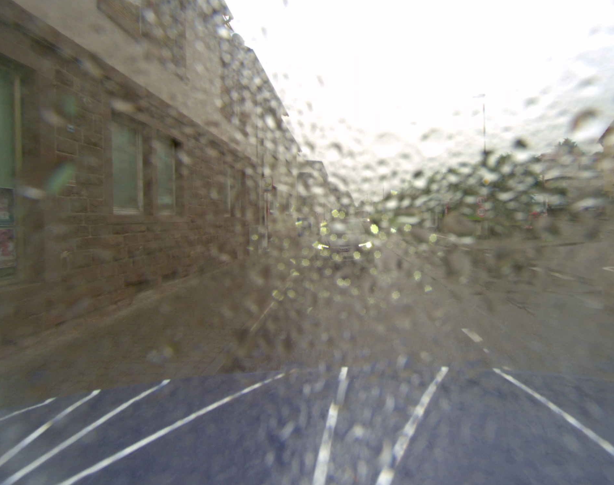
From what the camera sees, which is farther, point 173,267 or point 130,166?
point 173,267

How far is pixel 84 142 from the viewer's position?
4.42m

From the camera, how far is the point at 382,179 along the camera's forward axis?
5164 cm

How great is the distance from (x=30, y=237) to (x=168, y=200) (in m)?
3.16

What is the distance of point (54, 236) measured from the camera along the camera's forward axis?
4032 millimetres

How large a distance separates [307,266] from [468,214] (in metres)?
18.6

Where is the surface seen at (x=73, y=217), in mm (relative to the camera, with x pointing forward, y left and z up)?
(4259, 2965, 353)

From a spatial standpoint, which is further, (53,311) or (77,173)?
(77,173)

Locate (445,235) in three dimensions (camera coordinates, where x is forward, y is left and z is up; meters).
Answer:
(19.83, -9.82, 0.47)

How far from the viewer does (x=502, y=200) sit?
648 inches

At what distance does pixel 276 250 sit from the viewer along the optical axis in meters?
14.1

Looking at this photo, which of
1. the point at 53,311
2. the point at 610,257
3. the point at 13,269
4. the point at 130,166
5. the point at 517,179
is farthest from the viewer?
the point at 517,179

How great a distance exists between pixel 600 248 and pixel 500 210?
8125mm

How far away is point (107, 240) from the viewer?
4819 mm

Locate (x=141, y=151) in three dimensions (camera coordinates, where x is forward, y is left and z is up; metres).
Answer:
(5.67, 2.92, 1.65)

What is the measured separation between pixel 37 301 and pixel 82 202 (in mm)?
1335

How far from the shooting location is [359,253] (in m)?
8.47

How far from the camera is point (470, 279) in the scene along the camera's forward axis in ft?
22.8

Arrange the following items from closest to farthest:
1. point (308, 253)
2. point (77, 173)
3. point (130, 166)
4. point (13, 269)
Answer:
point (13, 269), point (77, 173), point (130, 166), point (308, 253)

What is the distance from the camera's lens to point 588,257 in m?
8.55

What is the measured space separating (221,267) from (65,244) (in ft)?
15.2

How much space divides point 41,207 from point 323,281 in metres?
5.65

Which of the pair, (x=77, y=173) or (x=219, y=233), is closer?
(x=77, y=173)
